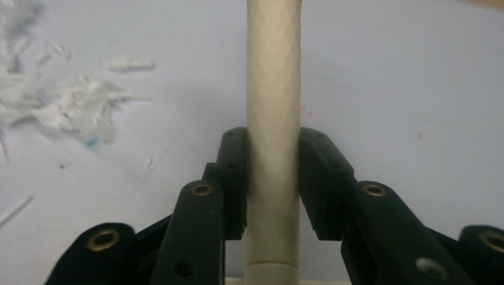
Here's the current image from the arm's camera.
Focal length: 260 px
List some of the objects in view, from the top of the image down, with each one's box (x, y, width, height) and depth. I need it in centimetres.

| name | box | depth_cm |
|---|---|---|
| white paper scrap | [12, 38, 19, 18] | 20.1 |
| white paper scrap | [51, 43, 20, 18] | 20.2 |
| white paper scrap | [36, 51, 15, 17] | 19.6 |
| white paper scrap | [100, 57, 55, 15] | 19.3 |
| white paper scrap | [0, 74, 40, 52] | 17.3 |
| white paper scrap | [31, 76, 115, 71] | 17.4 |

